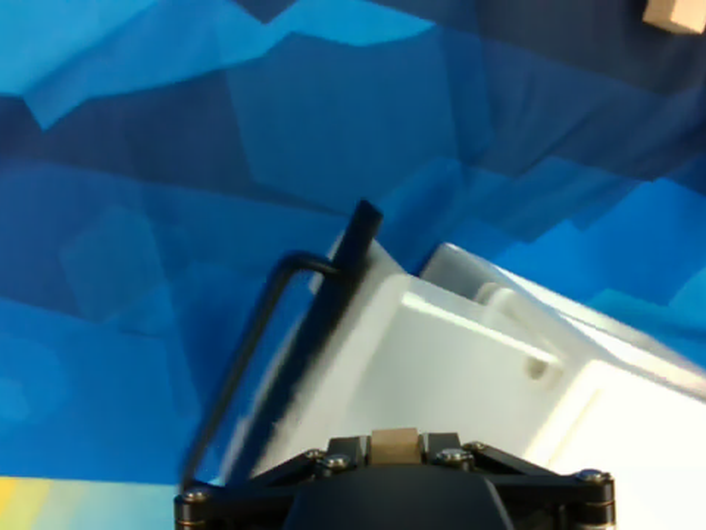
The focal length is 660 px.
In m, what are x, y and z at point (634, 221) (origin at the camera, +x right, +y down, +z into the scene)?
(0.223, -0.035, 0.515)

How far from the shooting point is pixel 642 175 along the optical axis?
0.503 metres

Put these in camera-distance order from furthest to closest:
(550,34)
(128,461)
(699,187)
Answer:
(699,187) → (128,461) → (550,34)

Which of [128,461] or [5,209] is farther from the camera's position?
[128,461]

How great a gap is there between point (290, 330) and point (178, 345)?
7.5cm

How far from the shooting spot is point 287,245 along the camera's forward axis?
457 mm

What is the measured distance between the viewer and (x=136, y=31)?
0.394 meters

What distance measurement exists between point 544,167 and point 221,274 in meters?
0.244

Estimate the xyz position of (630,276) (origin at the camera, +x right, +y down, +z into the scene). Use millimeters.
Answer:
(227, 9, 531)

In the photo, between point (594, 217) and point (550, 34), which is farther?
point (594, 217)

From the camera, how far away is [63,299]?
1.422 feet

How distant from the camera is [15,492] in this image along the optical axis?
468mm

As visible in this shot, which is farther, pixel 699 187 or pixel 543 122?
pixel 699 187

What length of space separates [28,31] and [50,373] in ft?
0.686

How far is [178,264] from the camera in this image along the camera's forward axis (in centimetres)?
44.3

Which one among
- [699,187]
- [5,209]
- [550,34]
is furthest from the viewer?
[699,187]

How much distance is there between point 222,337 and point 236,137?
0.138 metres

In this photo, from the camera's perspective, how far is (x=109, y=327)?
446 mm

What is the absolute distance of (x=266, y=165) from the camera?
17.17 inches

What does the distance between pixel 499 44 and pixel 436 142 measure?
3.01 inches

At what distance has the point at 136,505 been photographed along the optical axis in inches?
19.46

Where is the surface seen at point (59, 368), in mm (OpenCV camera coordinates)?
(-190, 67, 447)

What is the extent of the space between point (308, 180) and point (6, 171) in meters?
0.175
